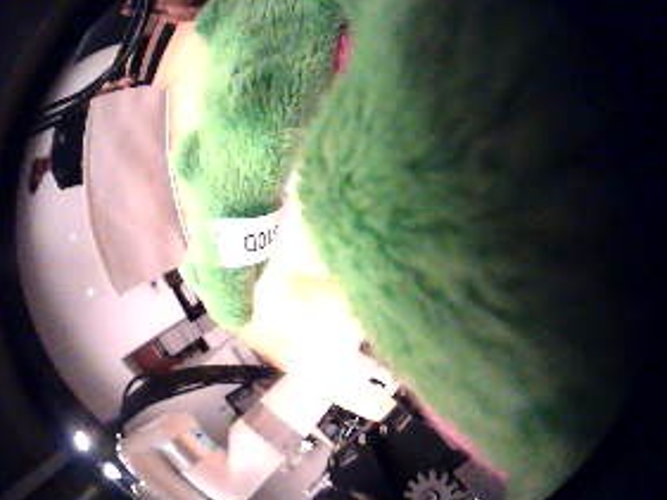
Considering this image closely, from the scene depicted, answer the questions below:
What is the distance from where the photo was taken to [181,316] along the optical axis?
2089 millimetres

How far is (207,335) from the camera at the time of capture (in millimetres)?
2617

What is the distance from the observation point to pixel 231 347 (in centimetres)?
290.6

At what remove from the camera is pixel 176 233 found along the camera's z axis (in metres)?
0.243
